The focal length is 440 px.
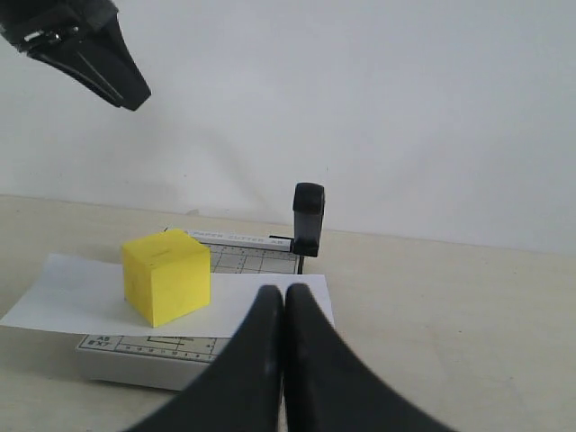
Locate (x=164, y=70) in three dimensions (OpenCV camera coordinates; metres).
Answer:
(-0.173, -0.178, 0.630)

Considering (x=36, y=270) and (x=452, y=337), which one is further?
(x=36, y=270)

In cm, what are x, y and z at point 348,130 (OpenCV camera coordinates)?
(8.9, -9.3, 63.2)

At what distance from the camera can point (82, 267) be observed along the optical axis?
48.1 centimetres

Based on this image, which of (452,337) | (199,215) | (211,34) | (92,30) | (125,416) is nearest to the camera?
(92,30)

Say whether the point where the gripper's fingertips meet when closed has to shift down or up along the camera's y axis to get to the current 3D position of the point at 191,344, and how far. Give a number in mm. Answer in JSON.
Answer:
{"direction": "down", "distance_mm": 98}

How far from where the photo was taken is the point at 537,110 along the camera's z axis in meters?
0.59

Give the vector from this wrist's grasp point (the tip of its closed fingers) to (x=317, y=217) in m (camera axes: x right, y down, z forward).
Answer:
(0.019, -0.019, 0.149)

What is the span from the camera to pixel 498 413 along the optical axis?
386 millimetres

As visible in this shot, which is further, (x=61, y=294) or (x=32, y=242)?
(x=32, y=242)

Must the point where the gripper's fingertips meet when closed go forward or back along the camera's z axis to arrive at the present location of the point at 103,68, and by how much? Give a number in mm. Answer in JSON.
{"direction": "forward", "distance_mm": 191}

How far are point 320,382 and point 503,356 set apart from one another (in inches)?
17.96

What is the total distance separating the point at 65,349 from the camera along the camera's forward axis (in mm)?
426

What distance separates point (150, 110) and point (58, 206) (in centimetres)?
23.2

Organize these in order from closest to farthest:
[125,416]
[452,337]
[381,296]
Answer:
1. [125,416]
2. [452,337]
3. [381,296]

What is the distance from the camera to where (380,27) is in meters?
0.57

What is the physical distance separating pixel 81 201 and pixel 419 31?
577 mm

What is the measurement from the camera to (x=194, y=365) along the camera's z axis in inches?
14.59

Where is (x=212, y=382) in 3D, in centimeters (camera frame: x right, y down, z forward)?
(-1.2, 3.0, 7.2)

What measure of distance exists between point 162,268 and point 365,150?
359 mm

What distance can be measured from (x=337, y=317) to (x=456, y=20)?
392 mm

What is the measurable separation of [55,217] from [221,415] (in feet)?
2.33

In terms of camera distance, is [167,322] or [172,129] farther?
[172,129]

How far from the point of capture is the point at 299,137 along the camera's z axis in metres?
0.64

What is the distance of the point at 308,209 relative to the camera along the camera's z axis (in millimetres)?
262

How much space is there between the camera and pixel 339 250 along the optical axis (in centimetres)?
63.8

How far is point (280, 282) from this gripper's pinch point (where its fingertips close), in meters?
0.37
